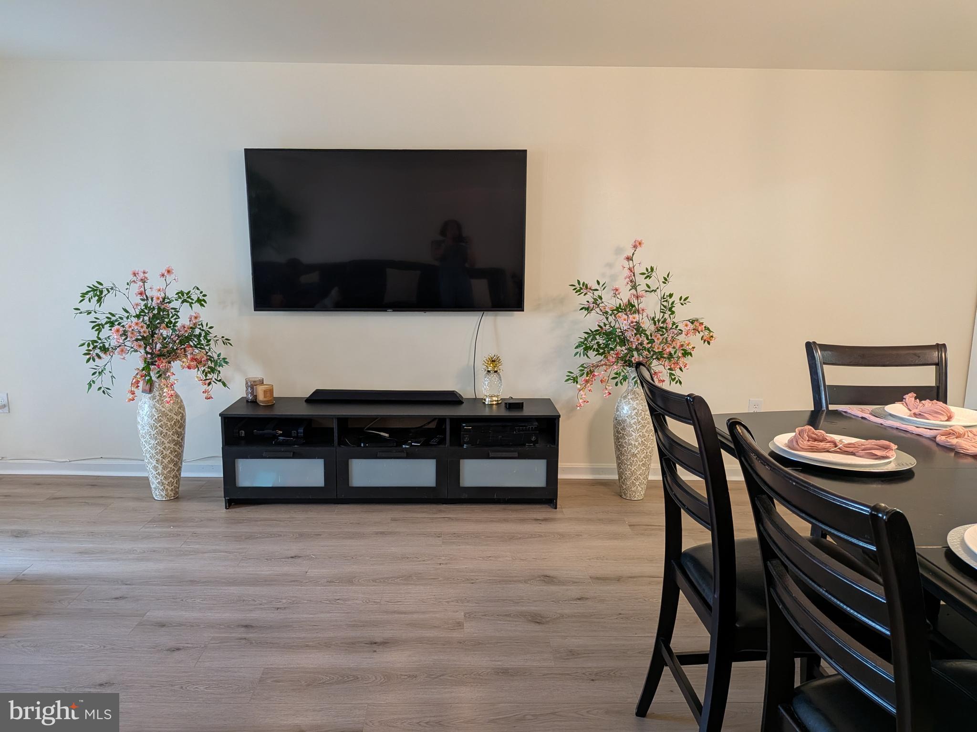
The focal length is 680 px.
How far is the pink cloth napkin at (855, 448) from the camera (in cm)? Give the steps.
Opposite edges: (789, 438), (895, 450)
Actual size ≈ 25.8 cm
Size in the image = √((895 − 789)² + (450 − 438)²) = 107 px
Distance from the camera = focal length × actual size ÷ size in the image = 680 × 25.8 ÷ 107 = 164.0 cm
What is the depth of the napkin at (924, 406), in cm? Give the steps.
Opposite edges: (901, 401), (953, 417)
Actual size ≈ 15.9 cm
Size in the image = √((953 − 901)² + (417 − 401)²) = 54 px
Distance from the camera = focal length × actual size ÷ size in the image = 680 × 15.9 ÷ 54 = 200.2 cm
